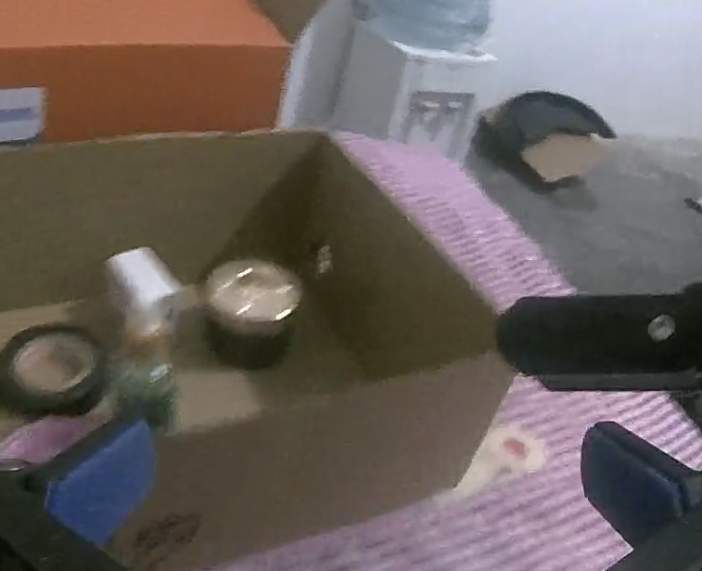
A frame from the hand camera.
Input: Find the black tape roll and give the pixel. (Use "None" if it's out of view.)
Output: (51, 368)
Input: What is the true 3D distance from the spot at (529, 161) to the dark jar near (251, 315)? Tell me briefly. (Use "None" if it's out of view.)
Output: That's roughly 1588 millimeters.
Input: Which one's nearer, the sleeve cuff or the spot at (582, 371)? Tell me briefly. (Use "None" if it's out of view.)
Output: None
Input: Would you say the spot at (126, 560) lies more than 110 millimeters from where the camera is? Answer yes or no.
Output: yes
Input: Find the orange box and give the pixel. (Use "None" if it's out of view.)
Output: (107, 58)
